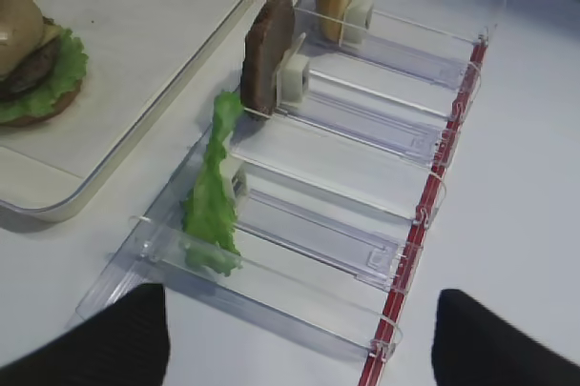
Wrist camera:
hand move to the meat patty located at (29, 77) (mm; use signs: + is right and down and forward) = (-207, -34, 263)
distance, fingertips to the red strip located at (420, 230) (mm) = 238
